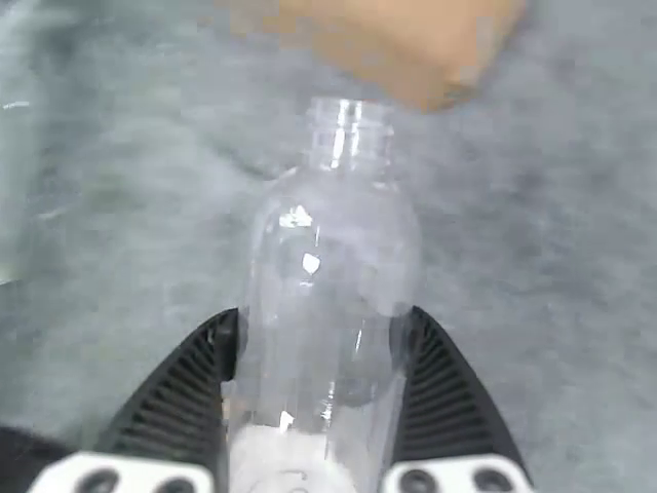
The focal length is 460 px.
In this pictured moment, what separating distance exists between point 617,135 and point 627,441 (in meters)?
0.164

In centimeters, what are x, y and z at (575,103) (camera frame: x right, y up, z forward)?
(11.8, 7.1, 23.0)

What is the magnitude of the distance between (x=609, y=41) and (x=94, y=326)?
0.965 ft

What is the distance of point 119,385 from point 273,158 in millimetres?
142

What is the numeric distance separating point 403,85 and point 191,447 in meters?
0.182

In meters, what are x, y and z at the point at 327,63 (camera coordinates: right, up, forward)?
(-0.005, 0.090, 0.227)

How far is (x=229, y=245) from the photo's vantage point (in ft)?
0.773

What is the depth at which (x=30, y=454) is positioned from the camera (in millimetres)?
238

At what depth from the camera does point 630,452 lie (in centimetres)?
25.3

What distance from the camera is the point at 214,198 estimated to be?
233 millimetres

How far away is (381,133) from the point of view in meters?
0.229

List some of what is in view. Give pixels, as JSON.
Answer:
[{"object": "held bottle", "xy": [331, 248]}]

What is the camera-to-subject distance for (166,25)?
0.739 ft

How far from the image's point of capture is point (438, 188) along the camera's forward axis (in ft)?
0.769

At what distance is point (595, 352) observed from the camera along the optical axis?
0.807 ft
